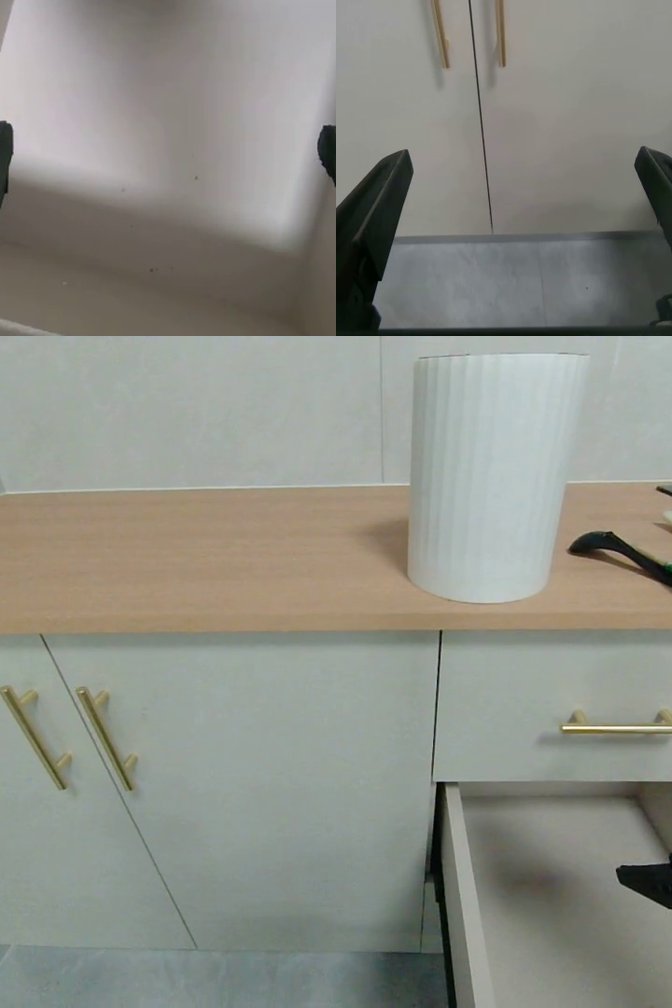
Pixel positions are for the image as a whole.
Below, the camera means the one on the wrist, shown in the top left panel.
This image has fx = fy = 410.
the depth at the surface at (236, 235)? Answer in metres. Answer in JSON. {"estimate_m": 0.374}
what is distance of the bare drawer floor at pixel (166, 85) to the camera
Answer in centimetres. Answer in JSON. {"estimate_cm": 35.8}
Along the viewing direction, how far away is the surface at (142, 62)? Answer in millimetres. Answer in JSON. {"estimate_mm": 355}
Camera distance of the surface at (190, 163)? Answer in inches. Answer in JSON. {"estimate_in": 14.4}
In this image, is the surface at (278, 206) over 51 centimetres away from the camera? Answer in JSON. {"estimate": false}
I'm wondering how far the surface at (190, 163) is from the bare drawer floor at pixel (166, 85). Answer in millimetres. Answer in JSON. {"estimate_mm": 72}
